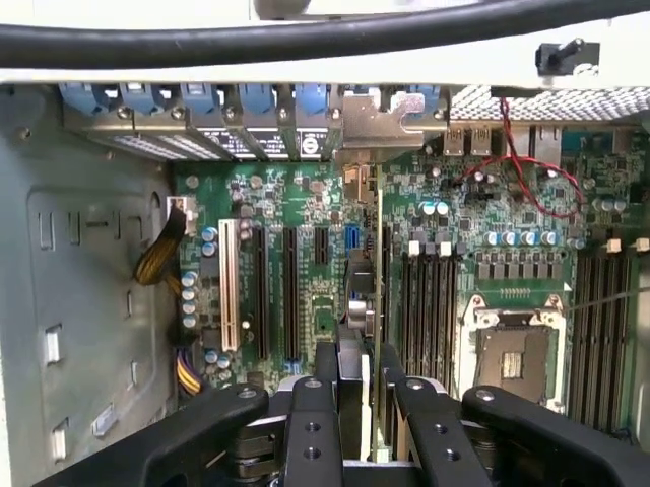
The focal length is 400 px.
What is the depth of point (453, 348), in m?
0.278
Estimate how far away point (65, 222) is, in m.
0.156
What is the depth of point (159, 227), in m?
0.255
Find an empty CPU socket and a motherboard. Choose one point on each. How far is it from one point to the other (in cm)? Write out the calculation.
Empty CPU socket: pixel (506, 355), depth ≈ 28.3 cm
Motherboard: pixel (304, 202), depth ≈ 26.9 cm
Difference across the image ≈ 17.9 cm
Depth difference = 28.3 − 26.9 = 1.4 cm
Distance = √(difference across the image² + depth difference²) = √(17.9² + 1.4²) = 18.0 cm
